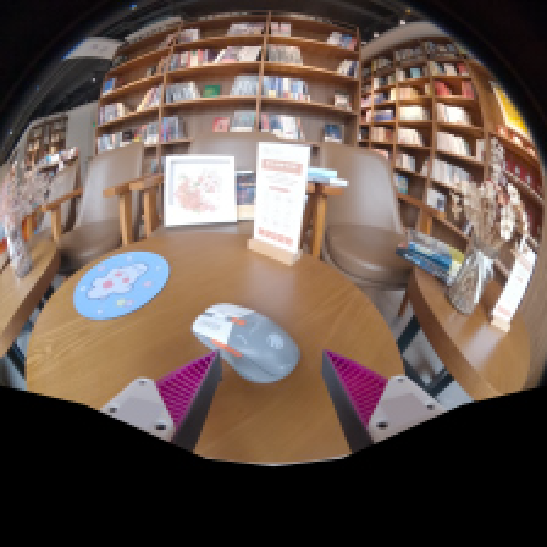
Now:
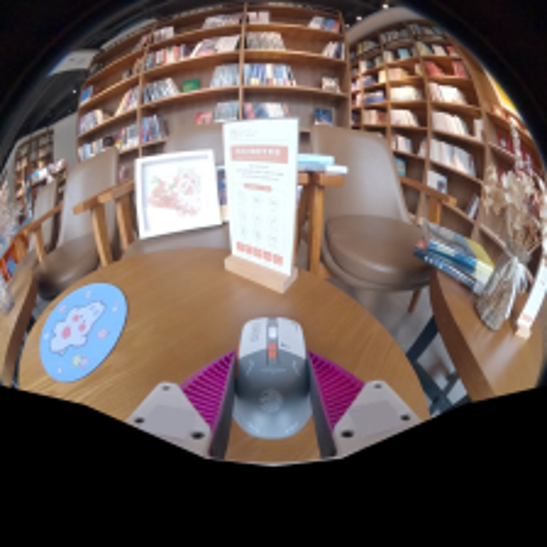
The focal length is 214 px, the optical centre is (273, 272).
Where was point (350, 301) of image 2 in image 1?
[339, 275]
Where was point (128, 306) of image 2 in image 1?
[170, 266]
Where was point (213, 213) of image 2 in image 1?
[230, 211]
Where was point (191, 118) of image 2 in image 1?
[209, 122]
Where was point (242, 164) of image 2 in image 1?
[270, 173]
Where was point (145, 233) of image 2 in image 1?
[169, 221]
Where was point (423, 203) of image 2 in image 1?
[420, 219]
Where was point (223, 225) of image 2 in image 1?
[238, 223]
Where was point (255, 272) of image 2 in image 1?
[271, 250]
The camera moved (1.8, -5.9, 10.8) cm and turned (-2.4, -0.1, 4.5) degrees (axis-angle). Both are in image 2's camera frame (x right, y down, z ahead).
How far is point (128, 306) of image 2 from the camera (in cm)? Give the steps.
Match in image 1: (170, 266)
Lens distortion: too large to triangulate
Depth by eye ≈ 24.9 cm
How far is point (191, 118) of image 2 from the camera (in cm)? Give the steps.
Match in image 1: (209, 122)
Lens distortion: too large to triangulate
Depth by eye ≈ 144.4 cm
